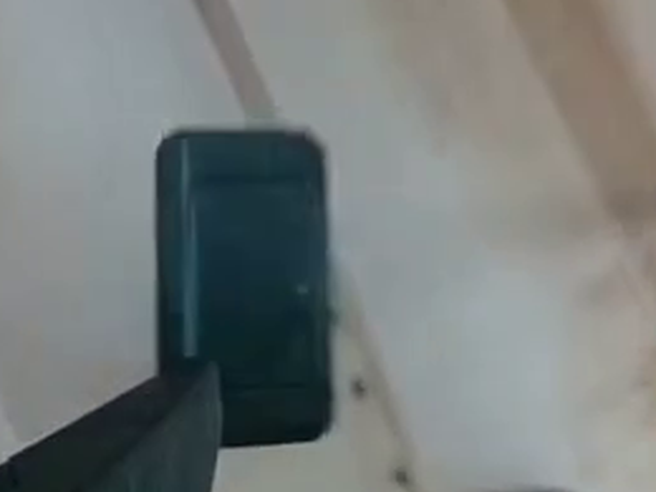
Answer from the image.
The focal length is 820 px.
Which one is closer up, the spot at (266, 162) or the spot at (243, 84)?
the spot at (266, 162)

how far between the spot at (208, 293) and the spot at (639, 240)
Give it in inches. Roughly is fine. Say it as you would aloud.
six inches

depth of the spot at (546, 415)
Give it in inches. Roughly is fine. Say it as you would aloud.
nine inches

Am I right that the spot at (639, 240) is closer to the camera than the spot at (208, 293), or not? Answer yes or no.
no

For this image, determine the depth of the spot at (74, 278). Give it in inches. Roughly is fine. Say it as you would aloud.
nine inches

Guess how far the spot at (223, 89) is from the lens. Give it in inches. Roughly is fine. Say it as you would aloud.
nine inches

